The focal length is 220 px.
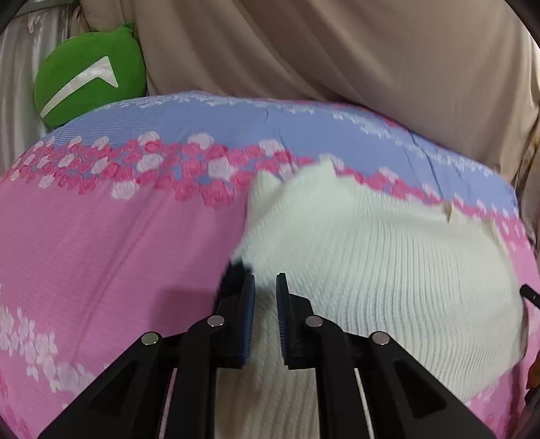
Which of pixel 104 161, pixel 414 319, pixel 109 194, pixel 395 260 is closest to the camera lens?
pixel 414 319

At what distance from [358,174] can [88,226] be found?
1.126 ft

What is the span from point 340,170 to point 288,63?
0.934 ft

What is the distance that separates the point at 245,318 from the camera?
80 mm

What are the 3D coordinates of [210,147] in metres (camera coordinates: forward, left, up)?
(0.269, 0.077, 0.094)

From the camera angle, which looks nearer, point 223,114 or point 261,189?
point 261,189

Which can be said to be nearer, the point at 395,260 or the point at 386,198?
the point at 395,260

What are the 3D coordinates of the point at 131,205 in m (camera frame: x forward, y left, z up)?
(0.196, 0.145, 0.016)

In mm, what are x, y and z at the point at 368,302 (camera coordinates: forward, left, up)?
(134, -70, -58)

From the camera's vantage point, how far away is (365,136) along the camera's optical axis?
0.35 m

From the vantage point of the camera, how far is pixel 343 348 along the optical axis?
0.06 metres

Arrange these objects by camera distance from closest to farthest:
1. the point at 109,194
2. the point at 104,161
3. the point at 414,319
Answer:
the point at 414,319
the point at 109,194
the point at 104,161

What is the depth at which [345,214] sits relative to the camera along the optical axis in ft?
0.66

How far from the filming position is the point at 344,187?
0.758ft

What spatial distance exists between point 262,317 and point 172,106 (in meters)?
0.37

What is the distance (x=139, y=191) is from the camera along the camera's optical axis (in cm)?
20.9

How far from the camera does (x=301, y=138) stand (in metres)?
0.32

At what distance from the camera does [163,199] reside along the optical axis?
0.677 feet

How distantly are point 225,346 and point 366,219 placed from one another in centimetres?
17.9

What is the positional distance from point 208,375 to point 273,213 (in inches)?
4.96

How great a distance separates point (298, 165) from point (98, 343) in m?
0.29

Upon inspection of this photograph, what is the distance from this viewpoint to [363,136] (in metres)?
0.35

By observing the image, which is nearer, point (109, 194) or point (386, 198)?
point (109, 194)
